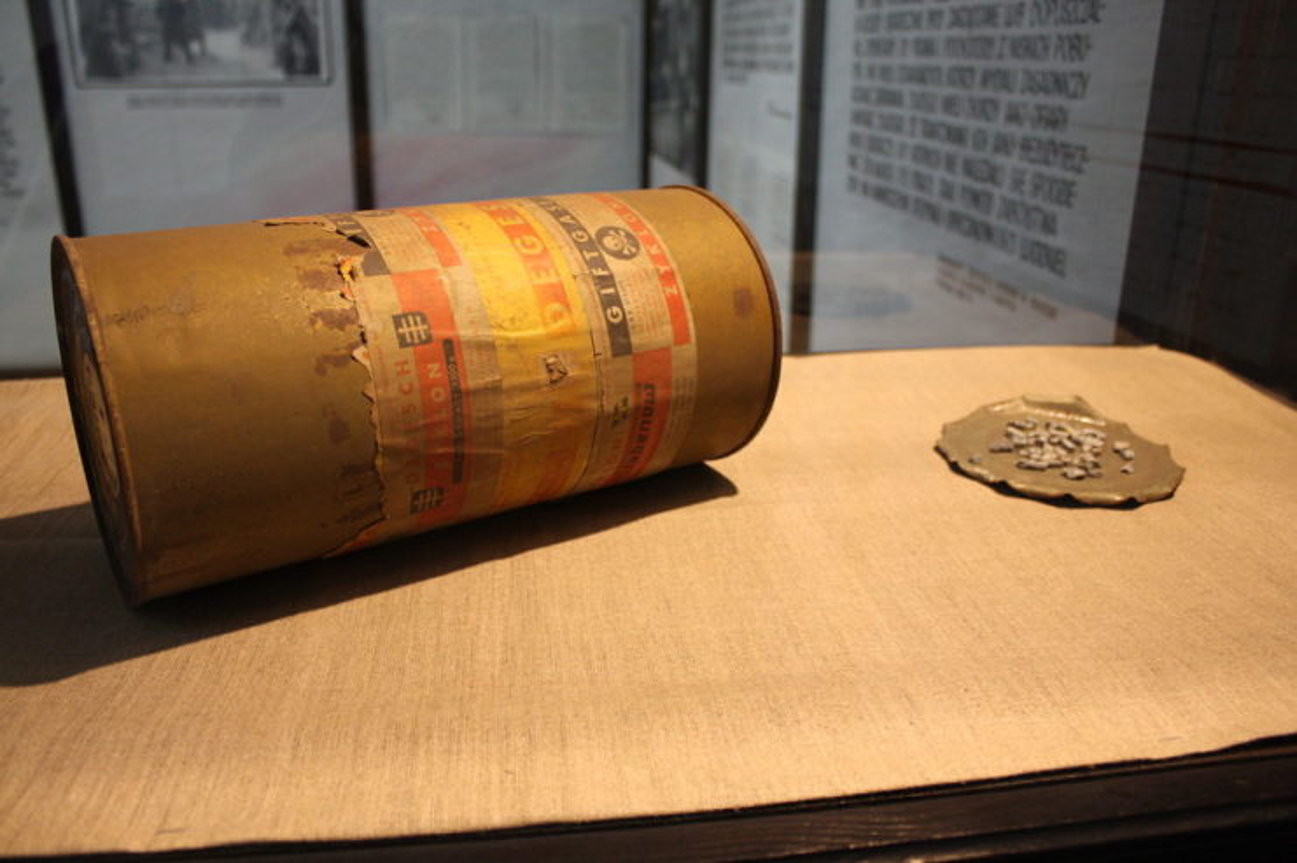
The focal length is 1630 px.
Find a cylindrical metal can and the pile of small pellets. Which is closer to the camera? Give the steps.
Cylindrical metal can: at (399, 371), depth ≈ 68.4 cm
Pile of small pellets: at (1059, 449), depth ≈ 88.5 cm
Compare the depths: 68.4 < 88.5
Answer: cylindrical metal can
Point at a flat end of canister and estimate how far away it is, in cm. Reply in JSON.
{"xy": [95, 415], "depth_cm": 66.9}
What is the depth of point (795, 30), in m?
1.139
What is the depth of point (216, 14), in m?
0.974
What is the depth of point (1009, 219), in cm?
111.7
